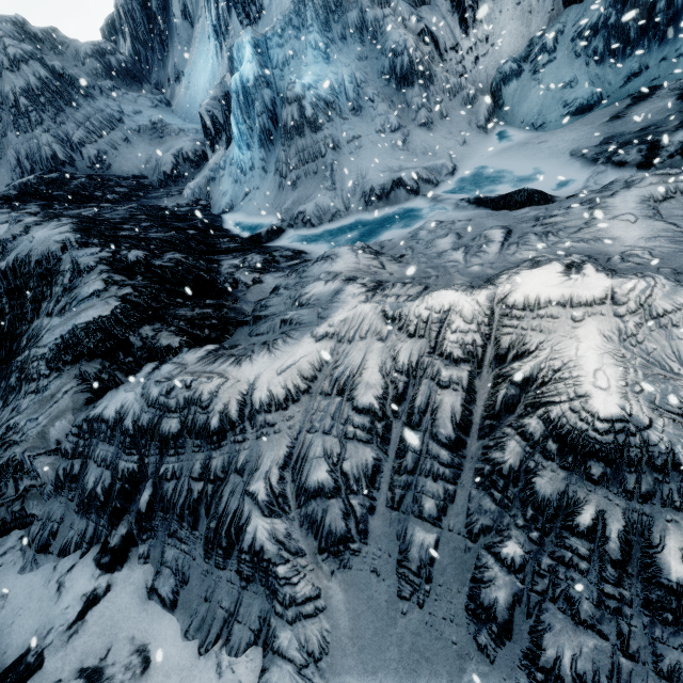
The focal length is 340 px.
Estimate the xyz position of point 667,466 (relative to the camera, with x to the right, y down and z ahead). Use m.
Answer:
(2.06, 0.79, 2.16)

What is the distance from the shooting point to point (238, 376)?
4.20 metres

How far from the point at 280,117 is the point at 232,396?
1072 centimetres

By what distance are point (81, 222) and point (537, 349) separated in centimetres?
964

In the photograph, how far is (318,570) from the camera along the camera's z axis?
314 centimetres

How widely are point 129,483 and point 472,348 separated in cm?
431

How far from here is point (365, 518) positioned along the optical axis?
3170 mm

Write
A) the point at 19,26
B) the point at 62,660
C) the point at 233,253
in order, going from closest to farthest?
the point at 62,660
the point at 233,253
the point at 19,26

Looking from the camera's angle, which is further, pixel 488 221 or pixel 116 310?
pixel 488 221

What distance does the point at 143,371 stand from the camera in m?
5.00

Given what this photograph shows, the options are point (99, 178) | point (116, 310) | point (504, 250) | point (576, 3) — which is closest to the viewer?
point (504, 250)

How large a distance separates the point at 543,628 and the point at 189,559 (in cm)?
333

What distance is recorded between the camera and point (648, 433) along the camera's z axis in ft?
7.32

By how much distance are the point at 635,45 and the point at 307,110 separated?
28.3ft

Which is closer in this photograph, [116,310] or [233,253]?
[116,310]

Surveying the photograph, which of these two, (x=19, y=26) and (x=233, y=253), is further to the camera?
(x=19, y=26)

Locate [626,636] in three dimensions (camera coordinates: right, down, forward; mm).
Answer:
(1747, 1806, 2090)

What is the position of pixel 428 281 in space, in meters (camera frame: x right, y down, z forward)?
(1.23, -0.86, 4.85)

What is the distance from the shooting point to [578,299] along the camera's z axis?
292 cm

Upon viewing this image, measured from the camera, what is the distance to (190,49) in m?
23.5

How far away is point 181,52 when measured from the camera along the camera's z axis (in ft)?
78.7

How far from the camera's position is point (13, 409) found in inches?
218

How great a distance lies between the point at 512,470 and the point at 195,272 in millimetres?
6467
